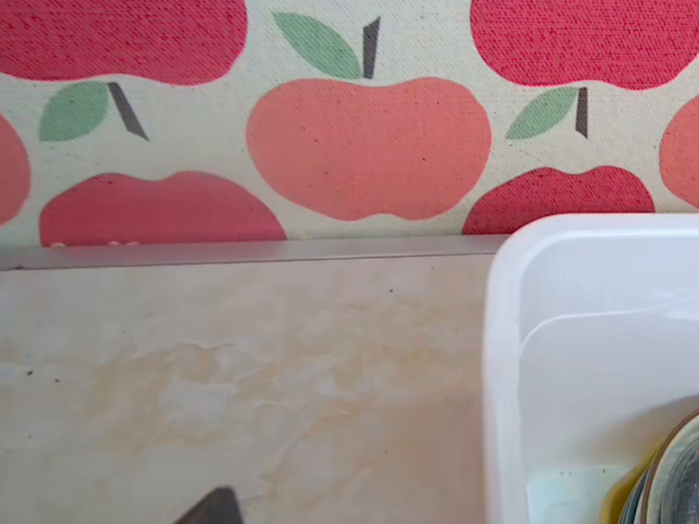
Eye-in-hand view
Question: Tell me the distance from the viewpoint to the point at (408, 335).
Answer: 0.436m.

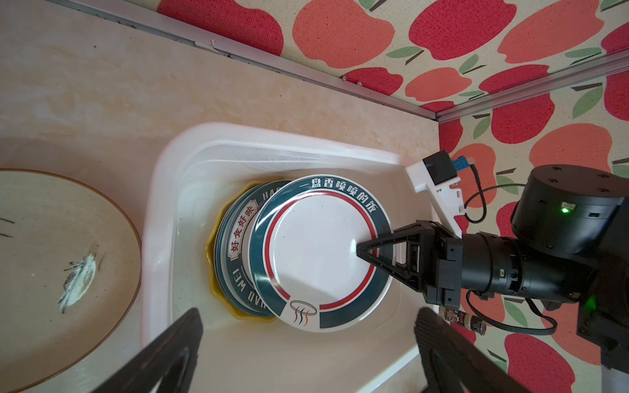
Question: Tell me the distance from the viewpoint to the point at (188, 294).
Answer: 0.284m.

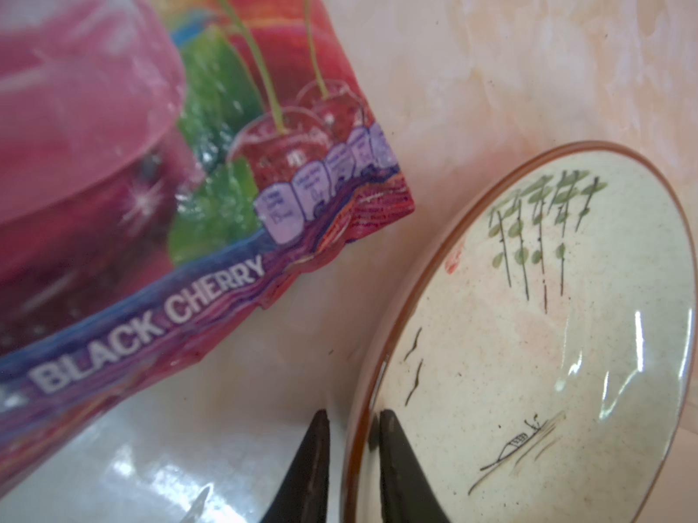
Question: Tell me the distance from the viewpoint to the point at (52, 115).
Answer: 0.041m.

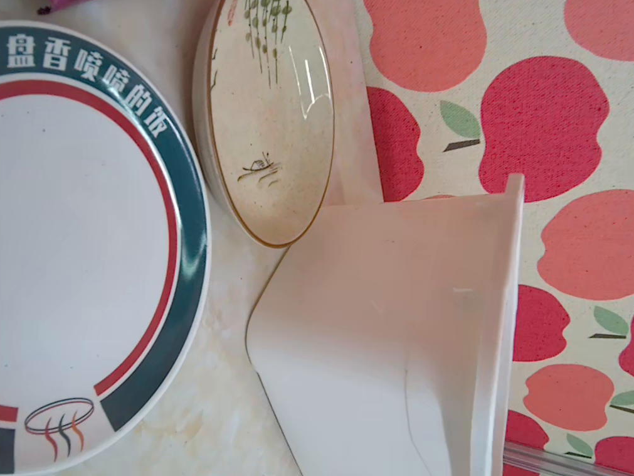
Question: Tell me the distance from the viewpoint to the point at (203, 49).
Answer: 0.238m.

